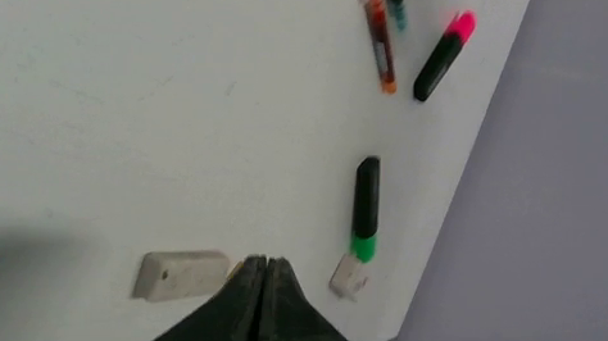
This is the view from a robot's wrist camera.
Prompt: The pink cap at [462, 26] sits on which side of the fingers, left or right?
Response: right

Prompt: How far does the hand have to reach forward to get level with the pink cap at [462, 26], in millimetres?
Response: about 357 millimetres

